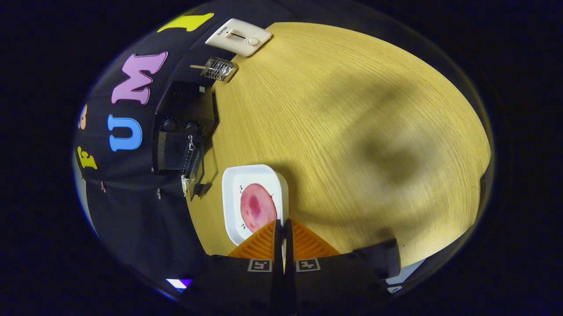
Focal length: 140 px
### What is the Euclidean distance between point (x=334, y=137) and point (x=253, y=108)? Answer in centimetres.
About 19.1 centimetres

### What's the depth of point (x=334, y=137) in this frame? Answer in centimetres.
About 16.9 centimetres

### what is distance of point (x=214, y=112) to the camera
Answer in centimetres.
About 41.8 centimetres

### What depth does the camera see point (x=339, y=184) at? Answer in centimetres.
About 16.6 centimetres

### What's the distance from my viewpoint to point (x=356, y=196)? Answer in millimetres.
About 151 millimetres

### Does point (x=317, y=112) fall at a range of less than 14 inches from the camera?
Yep

